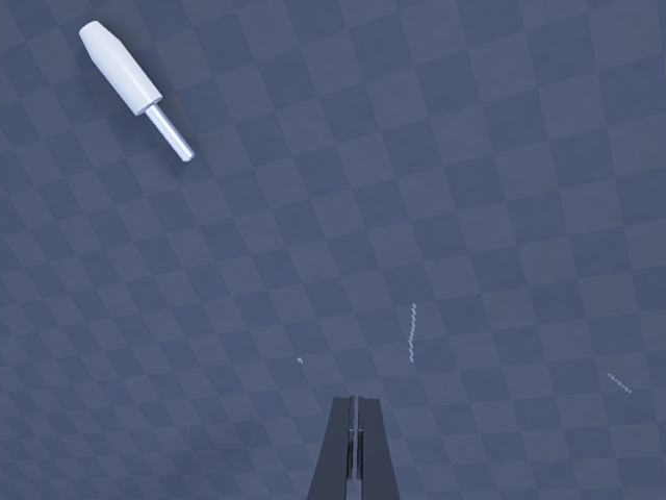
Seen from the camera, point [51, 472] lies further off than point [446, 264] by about 113 millimetres.
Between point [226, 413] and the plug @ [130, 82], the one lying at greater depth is point [226, 413].
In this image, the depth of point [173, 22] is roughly 152 millimetres.
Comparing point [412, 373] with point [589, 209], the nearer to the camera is point [589, 209].
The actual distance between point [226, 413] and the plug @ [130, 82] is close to 126 millimetres.
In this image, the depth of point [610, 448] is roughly 176 millimetres.
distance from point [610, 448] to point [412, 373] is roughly 65 millimetres
